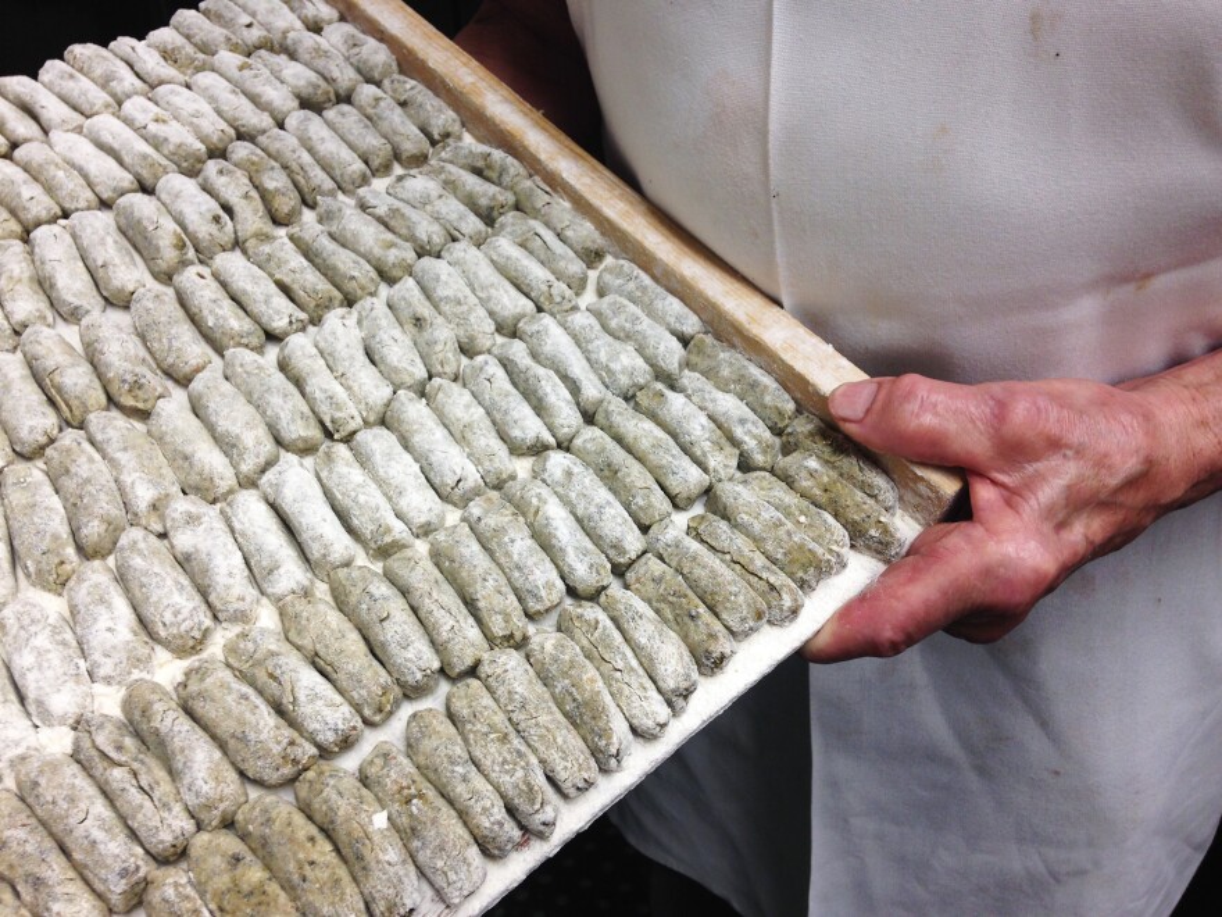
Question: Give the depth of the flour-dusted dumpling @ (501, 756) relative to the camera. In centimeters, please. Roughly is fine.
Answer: 47

